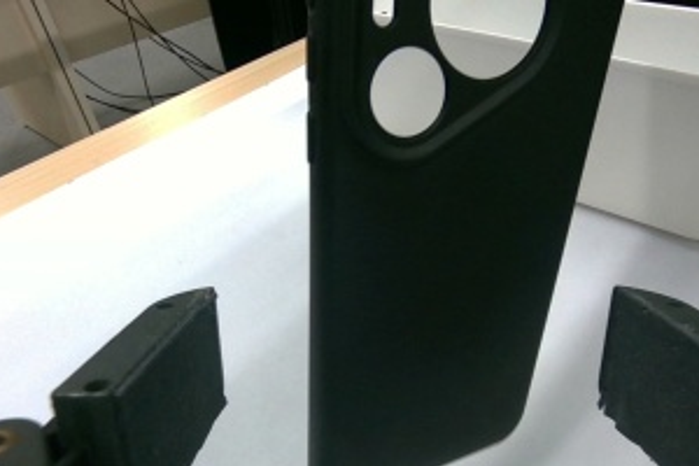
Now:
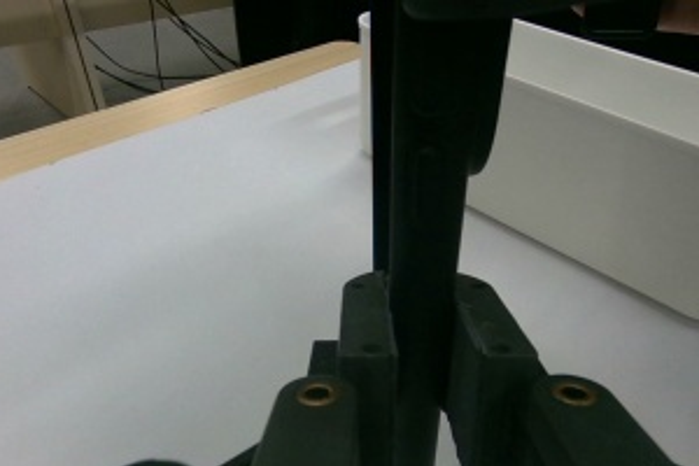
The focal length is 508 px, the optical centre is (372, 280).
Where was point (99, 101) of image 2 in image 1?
[94, 127]
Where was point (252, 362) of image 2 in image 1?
[282, 333]
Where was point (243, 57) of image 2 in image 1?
[228, 65]
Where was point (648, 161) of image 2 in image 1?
[629, 94]
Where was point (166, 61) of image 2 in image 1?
[153, 80]
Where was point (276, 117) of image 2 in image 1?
[270, 111]
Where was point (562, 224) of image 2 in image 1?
hidden
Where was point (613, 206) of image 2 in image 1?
[602, 142]
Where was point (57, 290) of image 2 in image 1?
[93, 294]
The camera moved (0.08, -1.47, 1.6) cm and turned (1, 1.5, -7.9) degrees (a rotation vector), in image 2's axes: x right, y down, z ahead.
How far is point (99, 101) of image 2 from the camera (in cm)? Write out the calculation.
In image 1: (94, 127)
Lens distortion: small
Corrected for the turn = (94, 127) rotated by (-1, -1.5, 7.9) degrees = (102, 97)
Disparity in y = 97 − 101 = -4 px, too small to triangulate
Estimated depth ≈ 151.1 cm
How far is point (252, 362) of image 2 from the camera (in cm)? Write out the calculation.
In image 1: (282, 333)
Lens distortion: small
Corrected for the turn = (282, 333) rotated by (-1, -1.5, 7.9) degrees = (261, 328)
Disparity in y = 328 − 362 = -34 px
Pixels from centre = 328 − 280 = 48 px
Depth = (focal length × move down − pixels from centre × move ahead) ÷ disparity = (508 × (-1.47) − 48 × 1.6) ÷ (-34) = (-746.76 − 76.8) ÷ (-34) = -823.56 ÷ (-34) = 24.2 cm
